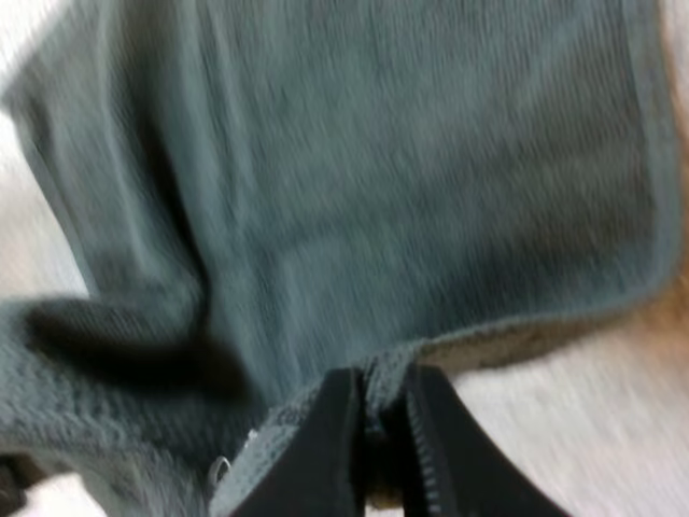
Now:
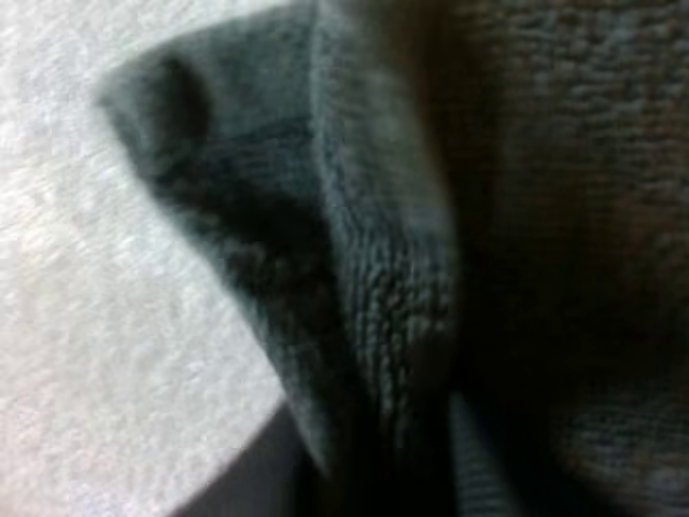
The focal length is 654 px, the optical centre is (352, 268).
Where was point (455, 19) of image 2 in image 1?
out of view
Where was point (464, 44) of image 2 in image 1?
out of view
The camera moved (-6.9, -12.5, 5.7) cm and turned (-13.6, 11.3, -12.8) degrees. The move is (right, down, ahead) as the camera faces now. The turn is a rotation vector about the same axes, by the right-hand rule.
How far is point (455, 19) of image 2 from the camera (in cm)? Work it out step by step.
In image 1: out of view, so can't triangulate
Estimated depth ≈ 11.6 cm
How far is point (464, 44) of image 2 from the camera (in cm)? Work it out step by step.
In image 1: out of view, so can't triangulate
Estimated depth ≈ 11.7 cm
